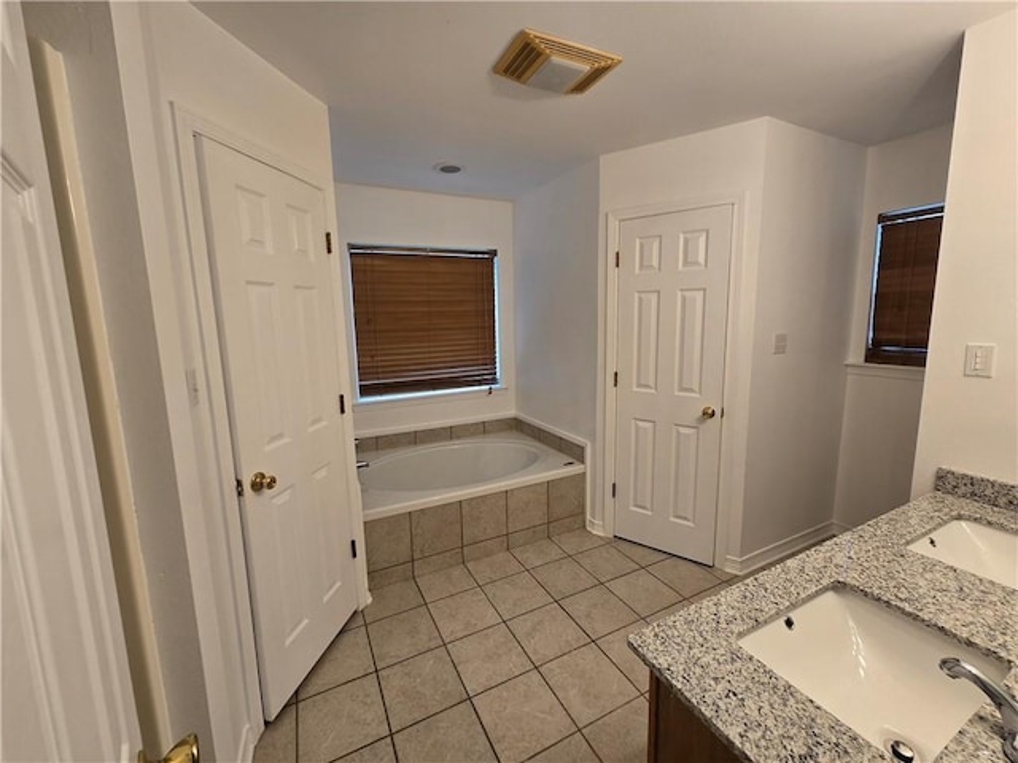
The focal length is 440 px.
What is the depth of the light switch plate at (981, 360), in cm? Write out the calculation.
Edges: (980, 343), (980, 378)
Real size: about 10.9 cm
Size in pixels = 378 - 343 = 35 px
Distance from the camera = focal length * real size / size in pixels = 440 * 10.9 / 35 = 137.0 cm
